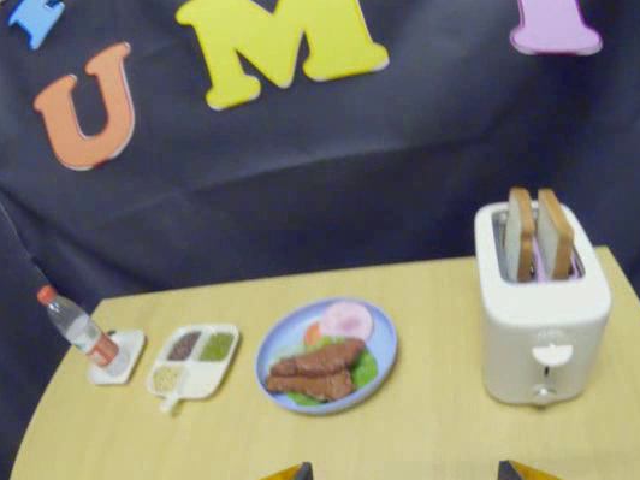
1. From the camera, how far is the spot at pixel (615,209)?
Roughly 60.0 cm.
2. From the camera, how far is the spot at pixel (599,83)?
Roughly 48.7 cm.
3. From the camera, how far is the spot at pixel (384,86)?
Roughly 59.8 cm.
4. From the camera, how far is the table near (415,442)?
Roughly 36.3 cm.
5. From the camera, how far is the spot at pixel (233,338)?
Roughly 60.0 cm.
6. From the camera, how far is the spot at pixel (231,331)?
Roughly 62.0 cm.
